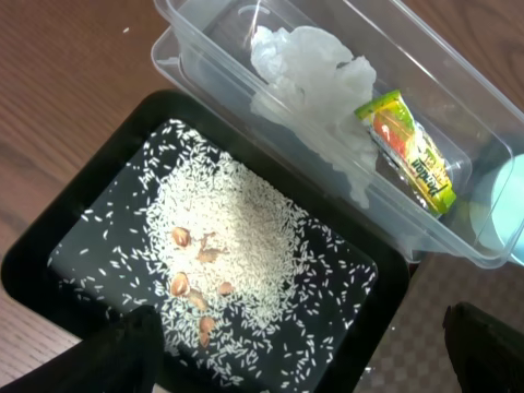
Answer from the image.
### Tell the distance of the fingers tips to the black rice tray located at (x=293, y=295). Measure in centimetres. No need to be exact.
23cm

